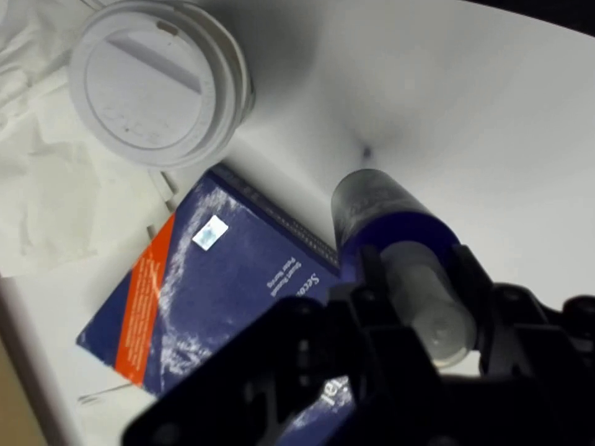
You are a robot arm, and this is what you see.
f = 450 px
Of point (121,114) and point (554,172), the one sitting further away is point (554,172).
Of point (481,344) and point (67,140), the one sitting further away is point (67,140).
Of point (388,190) and point (228,266), the one sitting further away is point (228,266).
The estimated depth of point (380,127) from the camera is 0.342 m.
Between point (554,172) and point (380,127), the distance is 0.140 m.
Between point (481,344) and point (388,190), the distance is 0.097 m.
